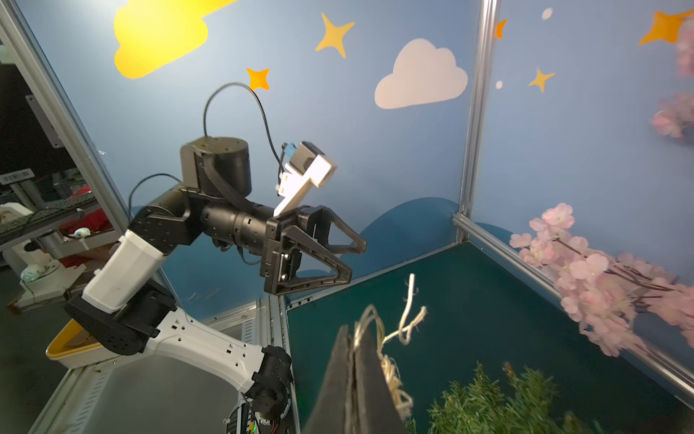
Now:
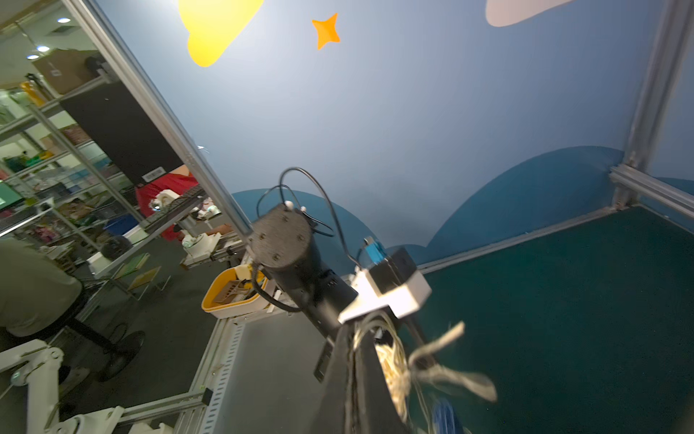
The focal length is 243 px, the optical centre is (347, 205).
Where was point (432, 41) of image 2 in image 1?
[338, 107]
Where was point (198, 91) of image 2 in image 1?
[116, 98]
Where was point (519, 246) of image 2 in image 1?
[399, 269]
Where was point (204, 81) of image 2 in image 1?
[125, 90]
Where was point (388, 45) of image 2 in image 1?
[306, 102]
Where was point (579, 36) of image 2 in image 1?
[428, 126]
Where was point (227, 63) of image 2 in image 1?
[157, 81]
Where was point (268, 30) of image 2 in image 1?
[205, 65]
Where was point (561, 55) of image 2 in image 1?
[419, 135]
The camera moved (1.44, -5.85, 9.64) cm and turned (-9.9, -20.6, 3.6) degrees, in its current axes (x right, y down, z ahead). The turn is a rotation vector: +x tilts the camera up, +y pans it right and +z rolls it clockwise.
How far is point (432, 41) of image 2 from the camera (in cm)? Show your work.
In image 1: (338, 107)
Lens distortion: small, but non-square pixels can throw off triangulation
Estimated depth ~ 48.4 cm
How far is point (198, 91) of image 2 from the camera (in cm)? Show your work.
In image 1: (116, 98)
Lens distortion: small, but non-square pixels can throw off triangulation
Estimated depth ~ 50.3 cm
